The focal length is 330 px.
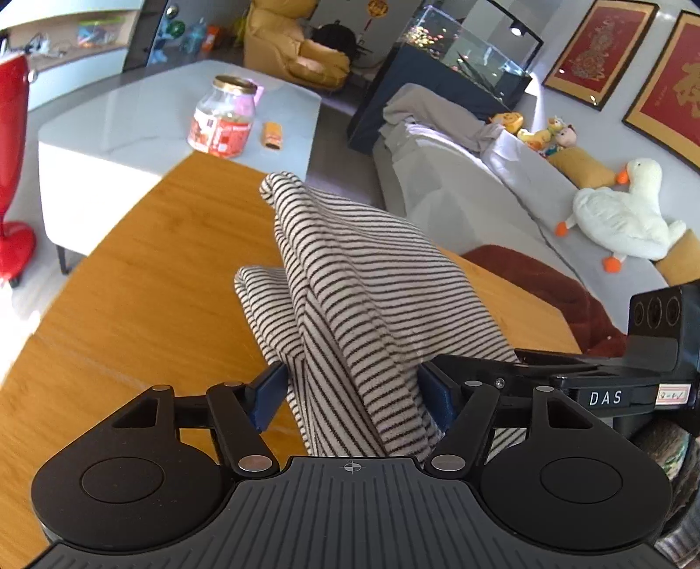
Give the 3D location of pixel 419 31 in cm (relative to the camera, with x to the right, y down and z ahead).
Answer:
(46.3, -174.0, 167.7)

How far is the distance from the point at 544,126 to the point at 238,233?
89.14 inches

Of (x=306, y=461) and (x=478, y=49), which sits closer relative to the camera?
(x=306, y=461)

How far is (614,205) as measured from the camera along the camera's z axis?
37.13 inches

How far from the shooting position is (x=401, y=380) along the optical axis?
0.391 ft

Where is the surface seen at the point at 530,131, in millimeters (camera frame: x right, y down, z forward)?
(1234, -1086, 1826)

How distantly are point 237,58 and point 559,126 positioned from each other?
138.22 inches

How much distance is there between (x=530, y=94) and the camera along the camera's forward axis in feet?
6.138

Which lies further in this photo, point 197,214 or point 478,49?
point 478,49

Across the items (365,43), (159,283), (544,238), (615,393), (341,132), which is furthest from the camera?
(365,43)

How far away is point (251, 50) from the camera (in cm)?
168.4

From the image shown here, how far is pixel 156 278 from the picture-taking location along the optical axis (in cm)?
18.4

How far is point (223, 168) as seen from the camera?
30.8 centimetres

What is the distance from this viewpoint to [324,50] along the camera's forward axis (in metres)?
1.934

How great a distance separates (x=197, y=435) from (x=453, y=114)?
2.238 m

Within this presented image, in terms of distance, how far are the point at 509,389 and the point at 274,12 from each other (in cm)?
270.3

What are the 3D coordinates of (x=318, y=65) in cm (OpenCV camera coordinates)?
(-22.1, -149.7, 182.5)

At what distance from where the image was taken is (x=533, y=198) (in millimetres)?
1393

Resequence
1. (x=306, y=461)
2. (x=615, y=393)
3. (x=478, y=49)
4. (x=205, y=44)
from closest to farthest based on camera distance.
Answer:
(x=306, y=461) → (x=615, y=393) → (x=478, y=49) → (x=205, y=44)

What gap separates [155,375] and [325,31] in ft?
12.304

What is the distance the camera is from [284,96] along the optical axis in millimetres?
1050

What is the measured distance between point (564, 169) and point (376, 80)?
1456 millimetres

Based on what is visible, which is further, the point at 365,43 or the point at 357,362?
the point at 365,43
